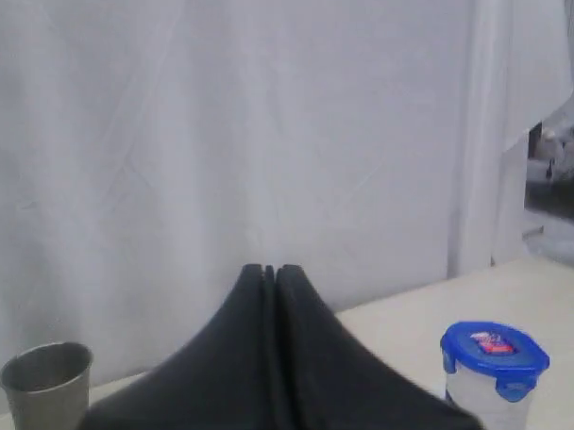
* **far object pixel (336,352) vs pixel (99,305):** pixel (99,305)
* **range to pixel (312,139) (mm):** 690
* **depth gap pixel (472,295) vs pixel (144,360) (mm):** 207
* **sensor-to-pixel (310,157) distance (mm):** 699
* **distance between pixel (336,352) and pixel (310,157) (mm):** 633
